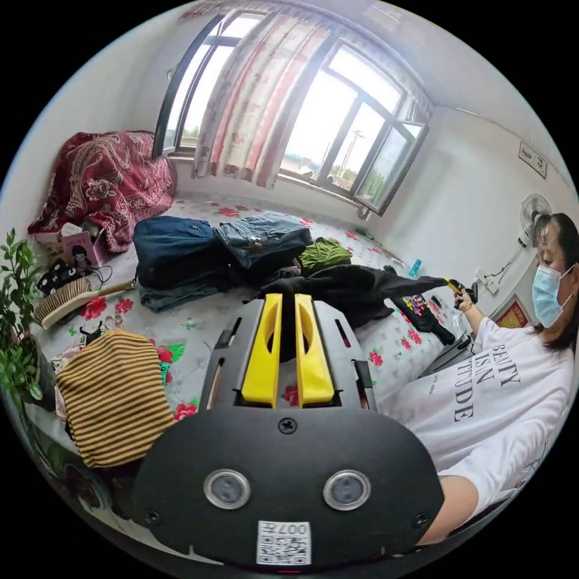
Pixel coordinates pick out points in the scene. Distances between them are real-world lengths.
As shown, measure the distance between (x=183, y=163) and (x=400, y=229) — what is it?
3241mm

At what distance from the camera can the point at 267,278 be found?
0.879 metres

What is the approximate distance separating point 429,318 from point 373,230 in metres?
2.165

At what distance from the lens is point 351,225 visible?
2691 mm

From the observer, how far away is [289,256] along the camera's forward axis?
33.95 inches

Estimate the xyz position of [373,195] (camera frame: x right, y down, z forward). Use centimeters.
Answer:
(142.3, -173.9, 249.6)

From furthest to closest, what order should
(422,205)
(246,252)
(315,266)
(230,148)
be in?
(422,205) > (230,148) > (315,266) > (246,252)

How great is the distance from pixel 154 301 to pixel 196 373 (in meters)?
0.387

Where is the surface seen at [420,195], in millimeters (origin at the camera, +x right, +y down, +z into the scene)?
(1973, -1528, 1892)

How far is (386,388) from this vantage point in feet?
2.309

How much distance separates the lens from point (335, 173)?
2.259 metres

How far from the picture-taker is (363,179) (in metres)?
2.406

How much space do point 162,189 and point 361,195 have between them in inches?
117.49

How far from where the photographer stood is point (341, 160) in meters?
2.096

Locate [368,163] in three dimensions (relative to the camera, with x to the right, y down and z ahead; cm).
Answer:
(127.7, -221.0, 217.3)

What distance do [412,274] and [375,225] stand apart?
49.37 inches

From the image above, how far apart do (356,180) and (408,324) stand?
2.524 meters

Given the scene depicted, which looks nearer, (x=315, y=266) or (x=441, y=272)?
(x=315, y=266)

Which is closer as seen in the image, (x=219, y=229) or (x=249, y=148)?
(x=219, y=229)

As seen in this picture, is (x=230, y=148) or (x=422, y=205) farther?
(x=422, y=205)

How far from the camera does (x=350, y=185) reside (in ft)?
8.132

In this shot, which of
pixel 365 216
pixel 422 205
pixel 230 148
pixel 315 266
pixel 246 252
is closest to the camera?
pixel 246 252

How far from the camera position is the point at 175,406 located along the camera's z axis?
408mm
